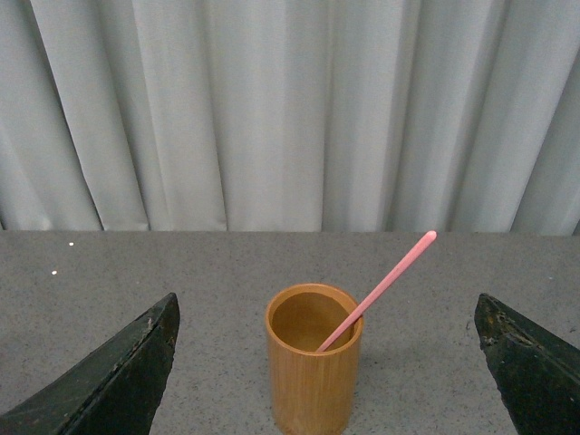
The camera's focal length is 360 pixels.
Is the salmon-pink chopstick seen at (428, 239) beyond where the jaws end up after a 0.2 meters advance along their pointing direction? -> No
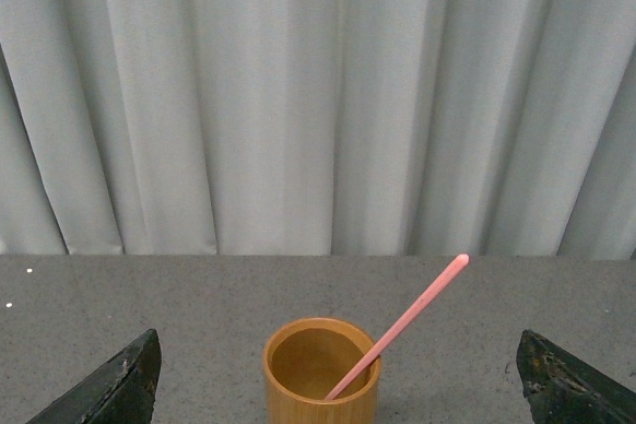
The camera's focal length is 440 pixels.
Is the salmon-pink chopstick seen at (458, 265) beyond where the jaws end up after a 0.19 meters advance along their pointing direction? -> No
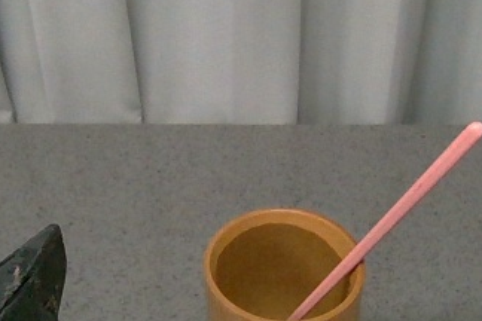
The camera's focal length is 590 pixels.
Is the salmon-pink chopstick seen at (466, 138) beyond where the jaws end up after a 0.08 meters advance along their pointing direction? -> Yes
